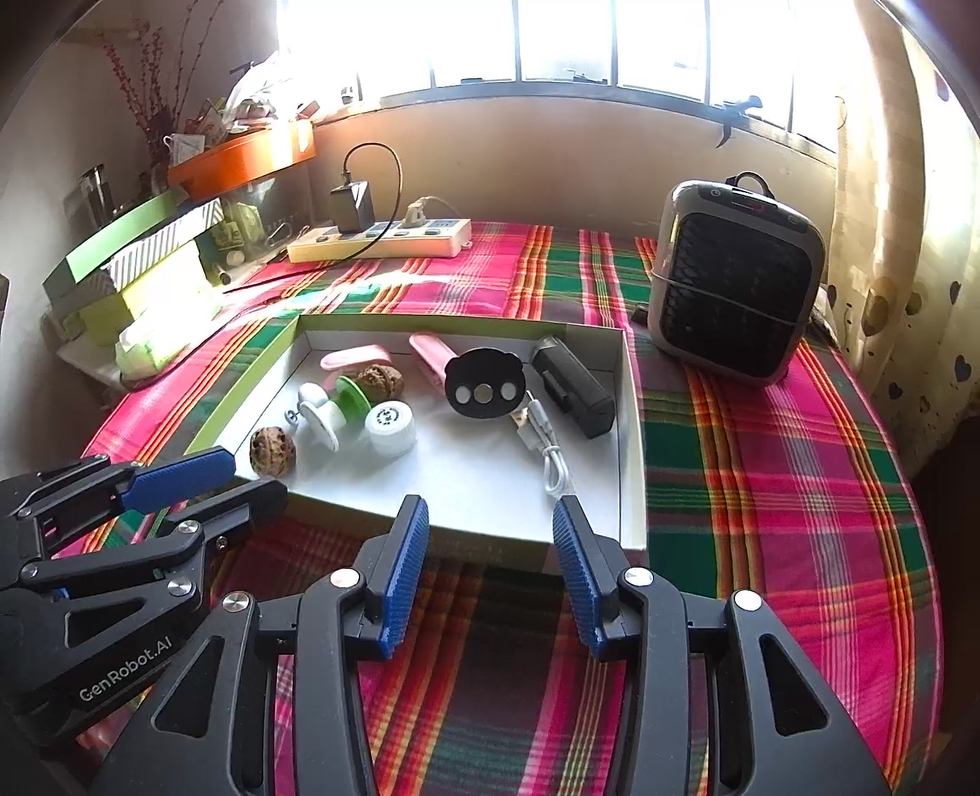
Question: To slide the white cap at (390, 427) away from the black block at (576, 385), which way do I push it, left or right, from the camera's view?
A: right
B: left
Answer: B

Question: If a pointer landed on the charger when it was meant for the black block at (576, 385), which direction would correct it, left or right?
A: right
B: left
Answer: A

Question: After a horizontal flip (left swapped with right), which half of the image would the grey heater be in, left or right?
A: right
B: left
Answer: B

Question: Seen from the camera, does reaching the grey heater from its left put the hand between the charger and the grey heater?
A: yes
B: no
Answer: A

Question: If a depth image from this camera shows near things brighter, would the charger appear brighter than the white cap at (390, 427)?
A: yes
B: no
Answer: B

